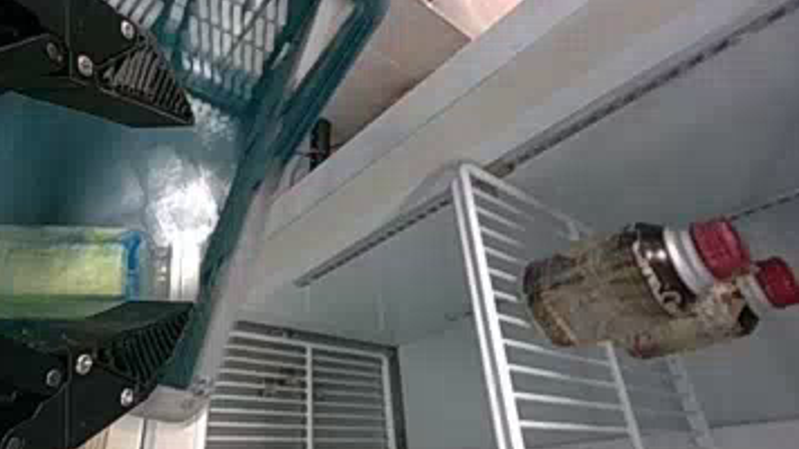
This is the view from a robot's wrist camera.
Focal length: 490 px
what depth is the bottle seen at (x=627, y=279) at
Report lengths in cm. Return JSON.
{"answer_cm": 29.9}

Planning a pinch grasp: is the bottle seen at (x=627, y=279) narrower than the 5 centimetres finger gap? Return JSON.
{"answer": false}

